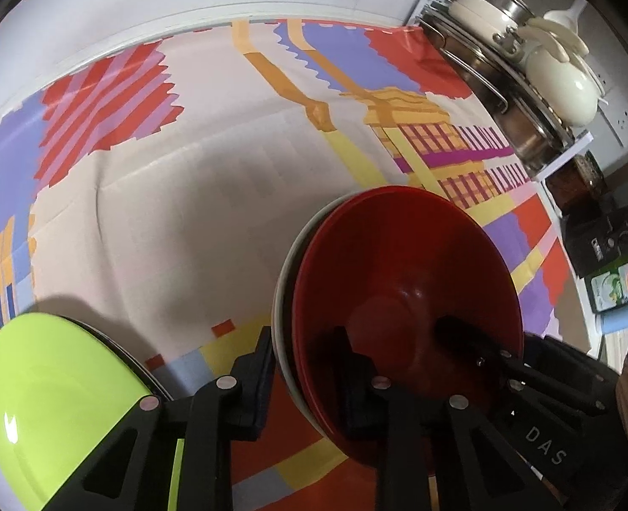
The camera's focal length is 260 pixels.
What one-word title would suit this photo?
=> Bowls
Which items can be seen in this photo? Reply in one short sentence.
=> A red bowl stacked with a pale one, a lime-green dish, a colorful cloth, black gripper fingers, and a rack of metal pots and white dishes are in view.
quick q: the patterned tablecloth at (179,201) farther from cam than the spot at (465,219)? Return a boolean.
=> True
Measure the straight-line distance from the spot at (279,103) to the patterned tablecloth at (179,201). Give it in cm. Tell me briefly.
=> Best guess: 14 cm.
Distance to the spot at (477,103) exceeds distance to the spot at (464,320) by how much, in cm? Tell me briefly.
=> Just about 22 cm.
From where this photo was taken, how far away is the spot at (124,346), in cm? Tell me briefly.
=> I'd estimate 12 cm.
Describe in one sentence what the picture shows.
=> Black gripper fingers reach over a red bowl nested with a pale one on a brightly patterned cloth, with a lime-green dish on the left and a rack of cookware in the upper right corner.
